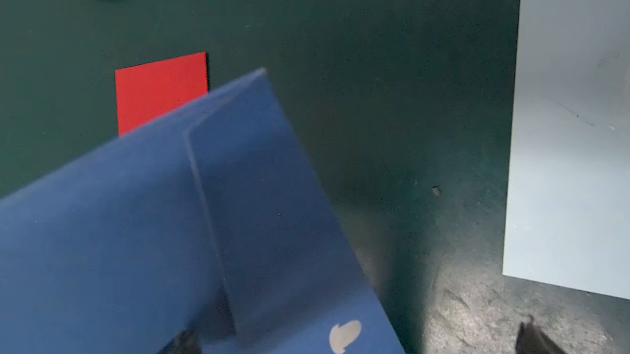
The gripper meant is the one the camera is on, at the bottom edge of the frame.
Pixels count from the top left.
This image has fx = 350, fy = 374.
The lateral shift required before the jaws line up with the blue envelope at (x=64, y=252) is 0.06m left.
